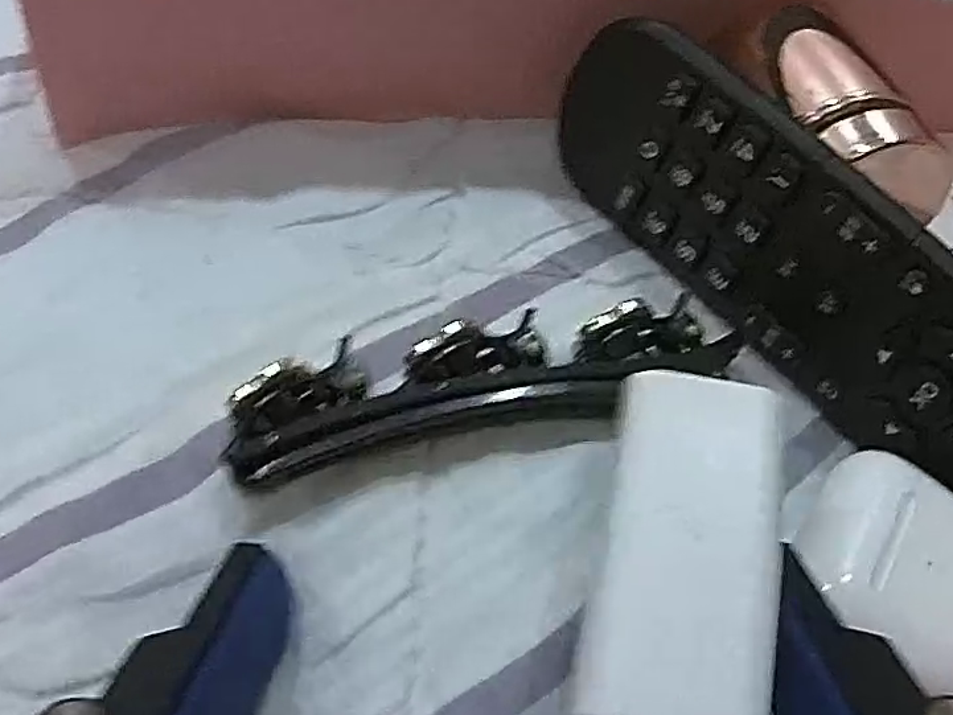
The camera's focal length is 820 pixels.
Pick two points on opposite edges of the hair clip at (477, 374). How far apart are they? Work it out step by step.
Physical size ≈ 1.8 cm
Edges: (467, 321), (488, 424)
Size in pixels = sqrt((488 - 467)^2 + (424 - 321)^2) = 105 px
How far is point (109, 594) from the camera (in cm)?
10.9
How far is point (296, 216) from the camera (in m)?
0.16
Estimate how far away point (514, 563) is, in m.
0.12
